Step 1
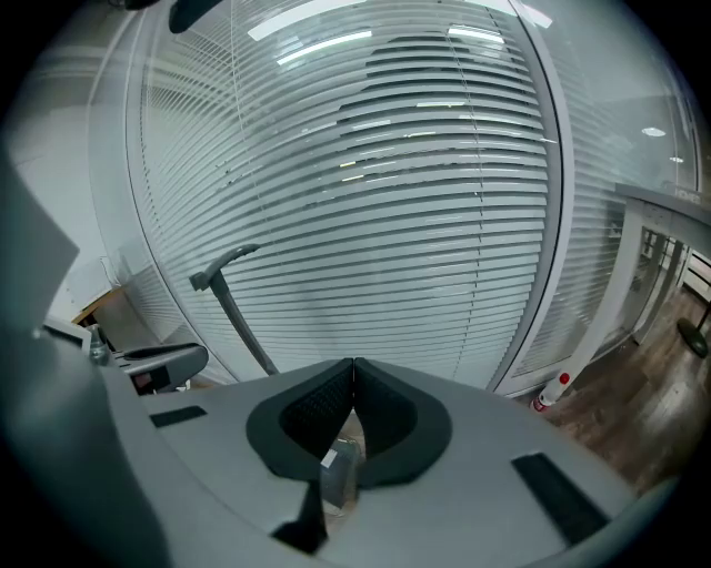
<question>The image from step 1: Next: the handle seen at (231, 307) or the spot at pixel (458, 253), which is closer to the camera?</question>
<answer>the handle seen at (231, 307)</answer>
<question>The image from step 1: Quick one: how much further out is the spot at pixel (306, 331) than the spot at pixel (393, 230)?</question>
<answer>13.7 cm</answer>
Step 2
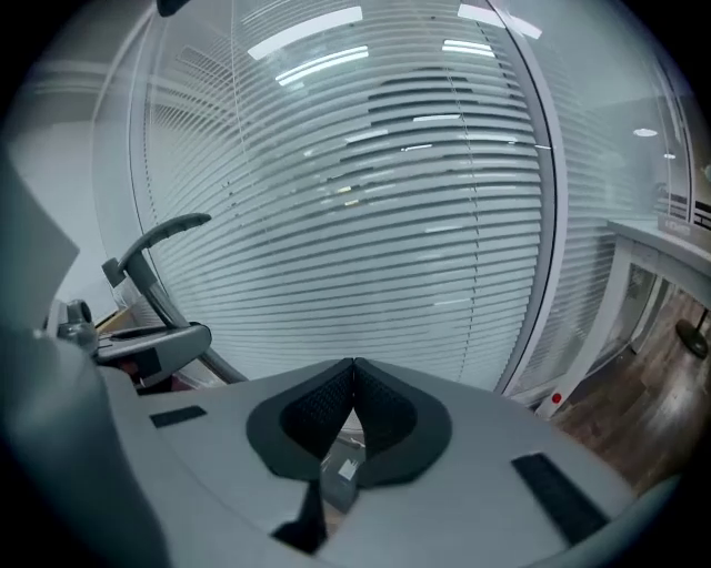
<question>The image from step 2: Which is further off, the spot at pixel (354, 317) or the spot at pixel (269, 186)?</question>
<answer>the spot at pixel (354, 317)</answer>
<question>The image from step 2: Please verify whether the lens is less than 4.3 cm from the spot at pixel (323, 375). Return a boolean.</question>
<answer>false</answer>
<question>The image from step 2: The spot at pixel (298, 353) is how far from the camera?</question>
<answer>40.7 cm</answer>
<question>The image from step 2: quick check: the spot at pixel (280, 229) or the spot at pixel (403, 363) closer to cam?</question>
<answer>the spot at pixel (280, 229)</answer>
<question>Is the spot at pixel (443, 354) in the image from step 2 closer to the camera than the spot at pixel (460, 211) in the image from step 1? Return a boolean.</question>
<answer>false</answer>
